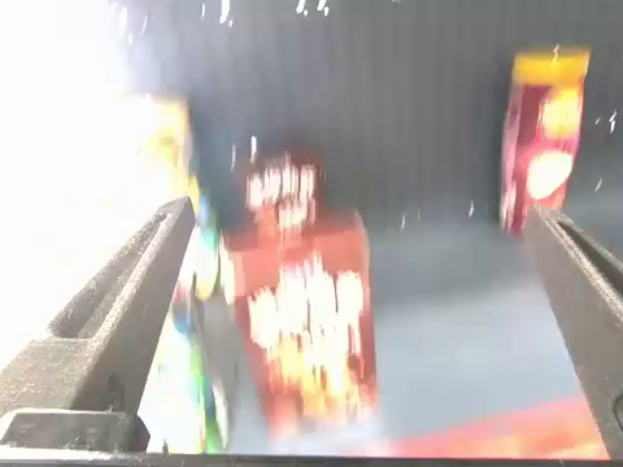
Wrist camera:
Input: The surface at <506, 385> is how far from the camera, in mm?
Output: approx. 324 millimeters
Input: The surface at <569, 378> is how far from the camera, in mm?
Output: approx. 322 millimeters
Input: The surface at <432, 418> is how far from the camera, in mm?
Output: approx. 308 millimeters
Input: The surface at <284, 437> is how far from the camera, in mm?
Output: approx. 310 millimeters
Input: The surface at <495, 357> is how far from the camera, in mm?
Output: approx. 350 millimeters
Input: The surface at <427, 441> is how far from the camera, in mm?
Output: approx. 293 millimeters
